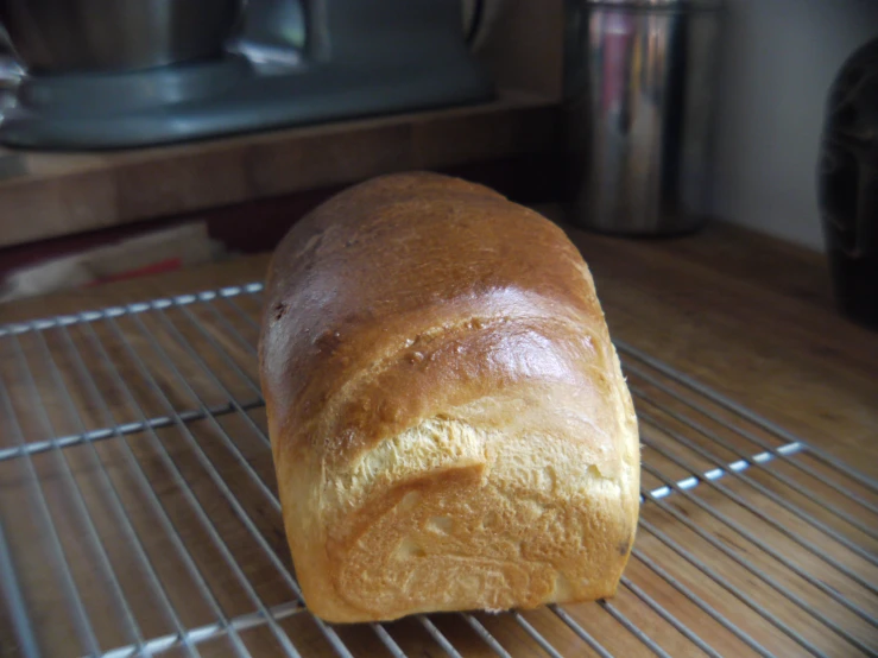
### How far off is the loaf of bread from whoever took this picture (inches)?
18.0 inches

### I need the width of the loaf of bread. [inches]
4.6 inches

